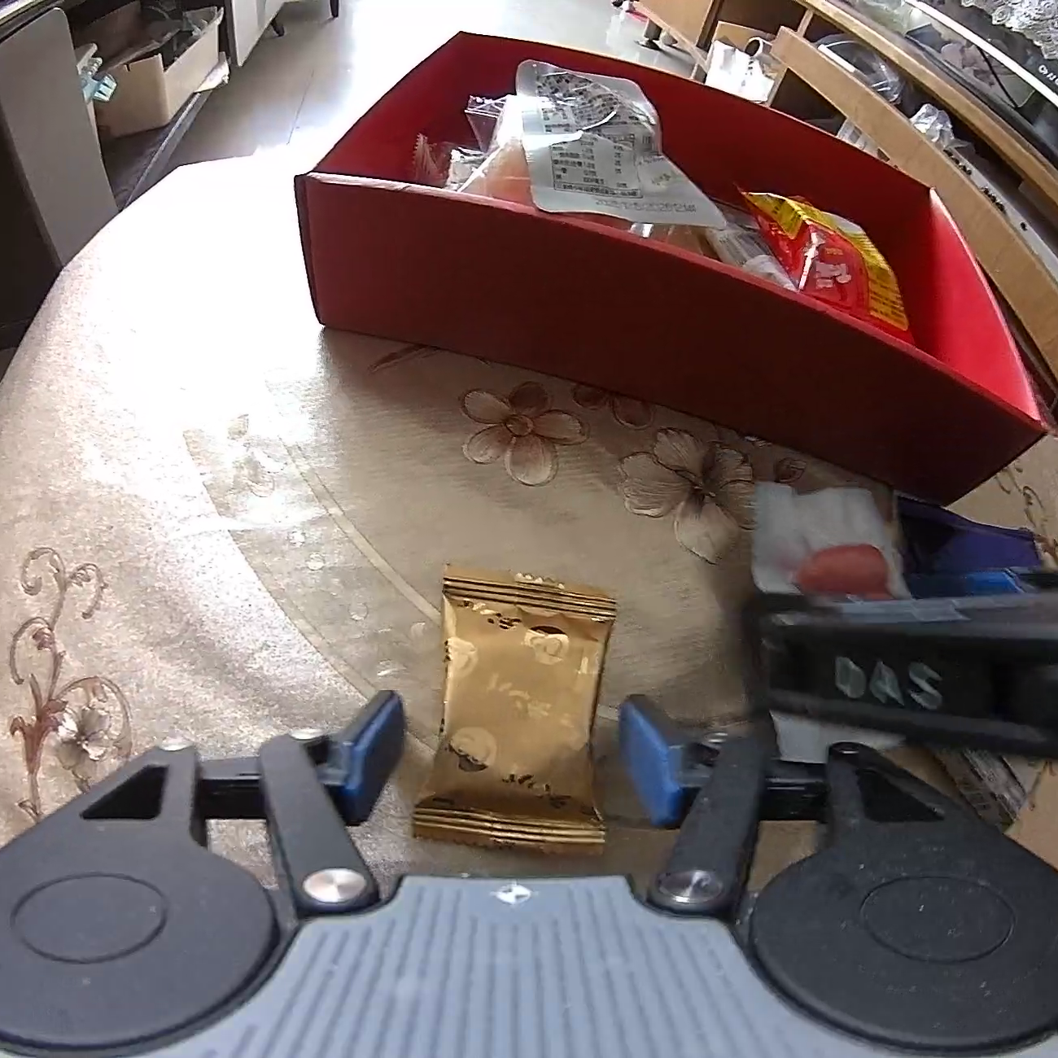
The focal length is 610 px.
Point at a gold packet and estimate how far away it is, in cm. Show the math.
Location: (522, 640)
Edge pixels: (507, 845), (534, 576)
Span in pixels = sqrt((534 - 507)^2 + (845 - 576)^2) = 270 px
Physical span: about 6.9 cm
Depth = focal length * physical span / span in pixels = 610 * 6.9 / 270 = 15.6 cm
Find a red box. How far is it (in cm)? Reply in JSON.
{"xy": [577, 299], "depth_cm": 17.1}
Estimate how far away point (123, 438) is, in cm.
17.6
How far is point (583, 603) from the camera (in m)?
0.155
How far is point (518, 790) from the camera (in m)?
0.139
